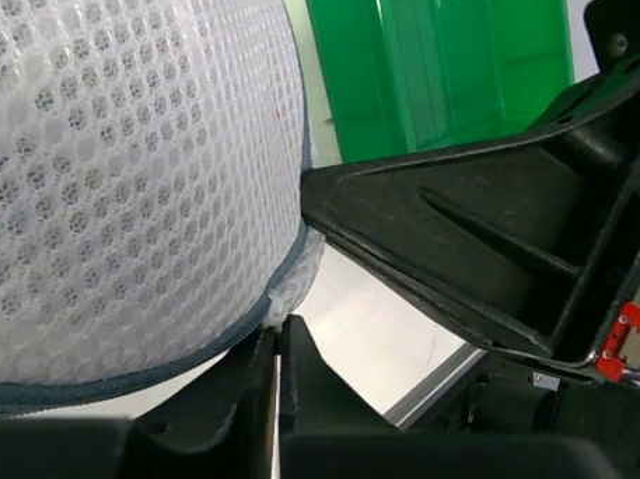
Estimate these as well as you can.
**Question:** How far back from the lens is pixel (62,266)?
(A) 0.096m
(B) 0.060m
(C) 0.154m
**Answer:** A

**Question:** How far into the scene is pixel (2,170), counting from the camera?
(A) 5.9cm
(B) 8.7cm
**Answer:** B

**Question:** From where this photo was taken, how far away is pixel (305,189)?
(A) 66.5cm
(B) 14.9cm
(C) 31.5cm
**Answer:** B

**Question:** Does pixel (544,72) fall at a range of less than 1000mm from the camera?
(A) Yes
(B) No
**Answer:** A

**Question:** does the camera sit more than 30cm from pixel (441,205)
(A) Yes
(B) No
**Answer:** B

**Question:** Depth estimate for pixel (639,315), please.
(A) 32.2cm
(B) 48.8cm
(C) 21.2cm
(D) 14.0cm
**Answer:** D

